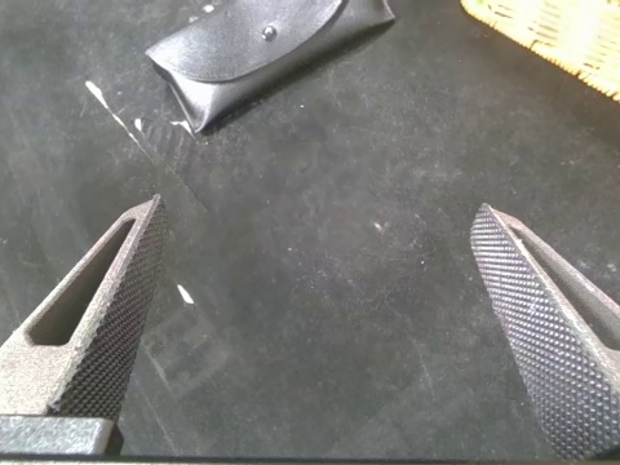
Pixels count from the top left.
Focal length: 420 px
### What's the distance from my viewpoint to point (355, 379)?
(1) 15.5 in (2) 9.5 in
2

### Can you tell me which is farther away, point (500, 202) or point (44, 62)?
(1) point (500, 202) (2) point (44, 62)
2

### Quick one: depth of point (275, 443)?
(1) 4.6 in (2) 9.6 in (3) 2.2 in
2

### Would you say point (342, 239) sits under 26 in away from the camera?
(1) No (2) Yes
2

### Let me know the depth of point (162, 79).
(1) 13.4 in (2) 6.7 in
1

